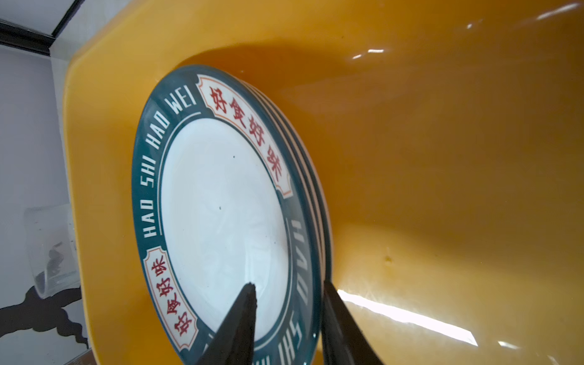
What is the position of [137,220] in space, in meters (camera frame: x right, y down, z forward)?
(-0.142, 0.032, 0.192)

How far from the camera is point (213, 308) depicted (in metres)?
0.163

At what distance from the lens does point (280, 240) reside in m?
0.120

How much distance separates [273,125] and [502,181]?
0.324 feet

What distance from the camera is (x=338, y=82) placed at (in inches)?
4.53

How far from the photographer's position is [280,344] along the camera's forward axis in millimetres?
115

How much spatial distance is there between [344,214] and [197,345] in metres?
0.144

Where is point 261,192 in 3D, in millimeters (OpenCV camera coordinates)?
(-18, 5, 123)

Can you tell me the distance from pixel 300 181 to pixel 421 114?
6.5 cm

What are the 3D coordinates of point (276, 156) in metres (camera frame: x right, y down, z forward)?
(-0.008, -0.012, 0.099)

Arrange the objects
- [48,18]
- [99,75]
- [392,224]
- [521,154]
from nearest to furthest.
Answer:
[521,154], [392,224], [99,75], [48,18]

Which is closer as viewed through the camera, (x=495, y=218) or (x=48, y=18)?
(x=495, y=218)

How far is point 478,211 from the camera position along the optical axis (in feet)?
0.310

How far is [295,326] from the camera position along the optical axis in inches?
4.17

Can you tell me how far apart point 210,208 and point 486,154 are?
0.156 meters

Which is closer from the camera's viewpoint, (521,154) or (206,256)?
(521,154)

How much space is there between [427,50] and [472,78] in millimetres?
22

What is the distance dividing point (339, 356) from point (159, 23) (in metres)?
0.151

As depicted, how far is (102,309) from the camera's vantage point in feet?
0.640

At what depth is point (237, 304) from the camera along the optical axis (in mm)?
79

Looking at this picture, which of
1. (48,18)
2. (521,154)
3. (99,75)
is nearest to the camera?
(521,154)

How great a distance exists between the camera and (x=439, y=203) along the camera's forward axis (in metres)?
0.101
